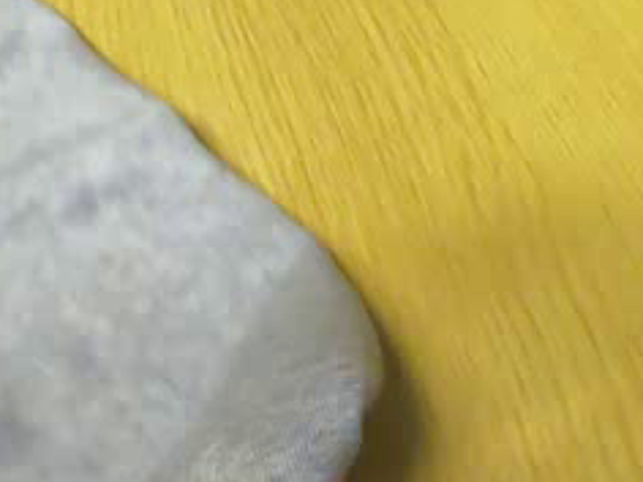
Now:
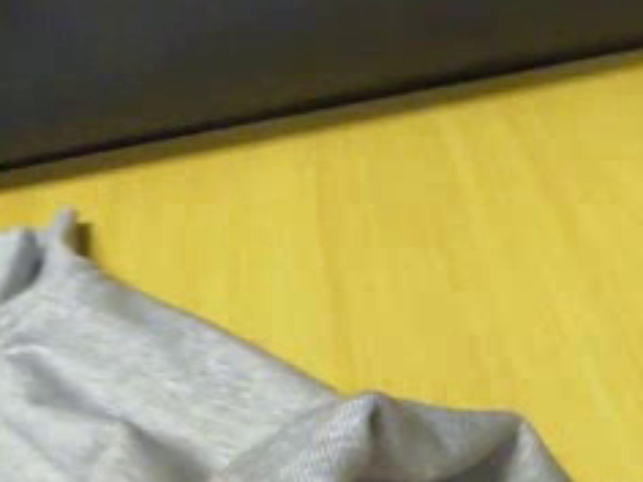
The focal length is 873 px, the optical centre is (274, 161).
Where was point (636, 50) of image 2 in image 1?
out of view
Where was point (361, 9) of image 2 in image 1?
out of view
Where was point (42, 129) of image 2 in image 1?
out of view
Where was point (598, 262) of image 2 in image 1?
out of view
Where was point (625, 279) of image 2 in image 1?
out of view
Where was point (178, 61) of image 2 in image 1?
out of view
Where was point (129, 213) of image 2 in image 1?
out of view
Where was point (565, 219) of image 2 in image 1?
out of view
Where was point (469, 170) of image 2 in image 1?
out of view
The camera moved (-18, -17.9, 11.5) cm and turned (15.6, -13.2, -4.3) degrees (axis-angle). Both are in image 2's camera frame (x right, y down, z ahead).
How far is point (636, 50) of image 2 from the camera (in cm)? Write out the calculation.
In image 1: out of view, so can't triangulate
Estimated depth ~ 57.7 cm
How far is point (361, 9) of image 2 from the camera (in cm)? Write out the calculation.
In image 1: out of view, so can't triangulate
Estimated depth ~ 53.7 cm
